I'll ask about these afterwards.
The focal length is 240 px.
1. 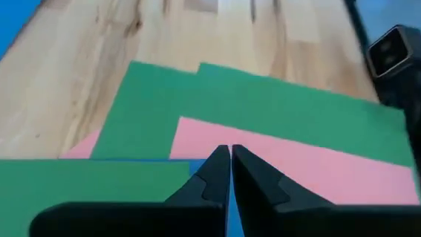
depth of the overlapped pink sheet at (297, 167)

9.0 inches

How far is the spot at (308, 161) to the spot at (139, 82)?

7.2 inches

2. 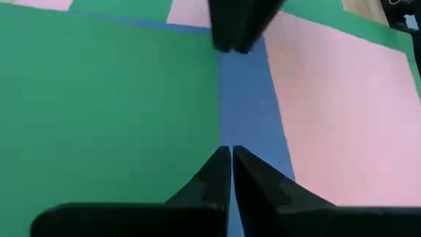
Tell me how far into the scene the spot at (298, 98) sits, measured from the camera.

7.7 inches

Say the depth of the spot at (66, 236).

1.4 inches

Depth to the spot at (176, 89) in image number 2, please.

6.5 inches

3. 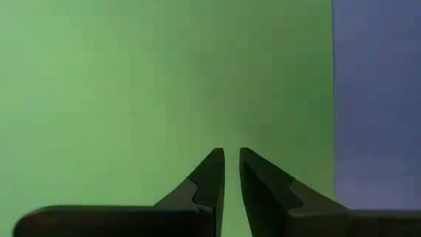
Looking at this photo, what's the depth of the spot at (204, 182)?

2.7 inches

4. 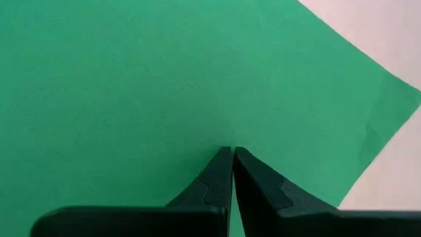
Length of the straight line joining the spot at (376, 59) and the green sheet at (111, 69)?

5.3 inches

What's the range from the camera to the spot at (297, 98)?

4.6 inches

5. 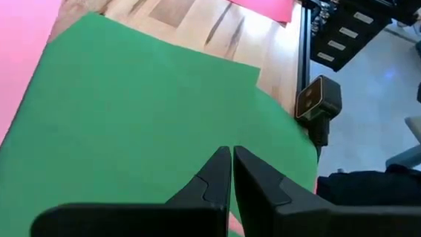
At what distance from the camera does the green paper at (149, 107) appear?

9.9 inches

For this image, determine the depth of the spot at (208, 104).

11.0 inches

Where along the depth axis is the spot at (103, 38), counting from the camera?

11.2 inches

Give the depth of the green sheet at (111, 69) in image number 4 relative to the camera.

3.6 inches

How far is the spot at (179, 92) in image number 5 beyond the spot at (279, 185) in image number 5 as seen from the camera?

8.1 inches

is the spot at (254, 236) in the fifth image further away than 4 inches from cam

no

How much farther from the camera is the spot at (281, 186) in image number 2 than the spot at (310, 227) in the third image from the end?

0.9 inches

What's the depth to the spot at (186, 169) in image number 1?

8.3 inches

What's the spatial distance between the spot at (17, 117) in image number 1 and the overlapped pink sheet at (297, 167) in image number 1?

10.2 inches

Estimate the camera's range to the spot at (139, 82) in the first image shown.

9.7 inches

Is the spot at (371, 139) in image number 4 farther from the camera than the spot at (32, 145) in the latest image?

no

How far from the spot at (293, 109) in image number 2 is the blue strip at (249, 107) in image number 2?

1.5 inches

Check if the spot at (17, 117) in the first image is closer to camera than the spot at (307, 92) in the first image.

yes

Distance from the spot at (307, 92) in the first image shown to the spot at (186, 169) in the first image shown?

6.2 inches

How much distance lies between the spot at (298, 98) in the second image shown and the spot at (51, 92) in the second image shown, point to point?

6.9 inches

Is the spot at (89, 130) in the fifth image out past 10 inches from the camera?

no

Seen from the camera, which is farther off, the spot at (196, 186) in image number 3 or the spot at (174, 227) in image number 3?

the spot at (196, 186) in image number 3

